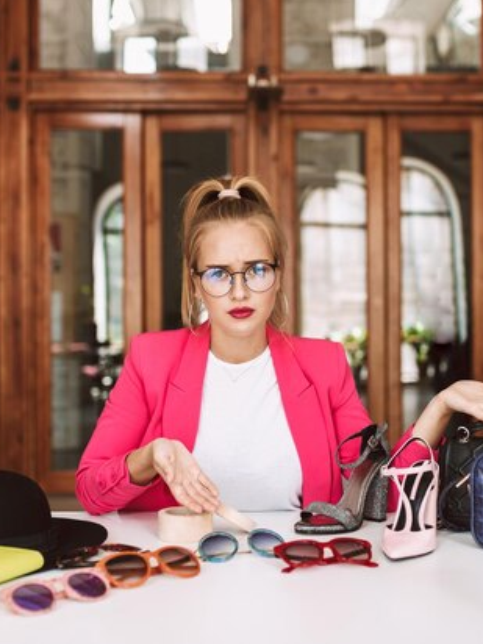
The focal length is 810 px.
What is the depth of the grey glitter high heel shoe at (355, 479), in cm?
150.8
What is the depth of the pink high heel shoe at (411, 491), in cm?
127.1
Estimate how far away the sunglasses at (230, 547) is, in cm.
126.8
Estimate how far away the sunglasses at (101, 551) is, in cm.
124.8
